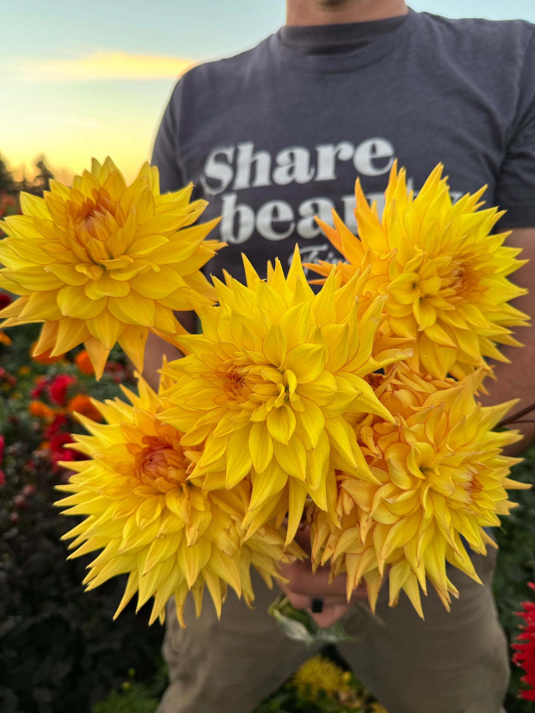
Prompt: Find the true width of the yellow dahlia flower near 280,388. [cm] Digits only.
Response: 21.6

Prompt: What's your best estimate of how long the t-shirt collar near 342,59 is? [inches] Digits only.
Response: 8.2

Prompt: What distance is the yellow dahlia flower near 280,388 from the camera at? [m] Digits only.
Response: 0.497

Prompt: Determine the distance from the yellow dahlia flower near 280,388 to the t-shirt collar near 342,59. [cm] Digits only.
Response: 68.7

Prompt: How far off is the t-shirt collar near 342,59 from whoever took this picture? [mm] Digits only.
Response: 985

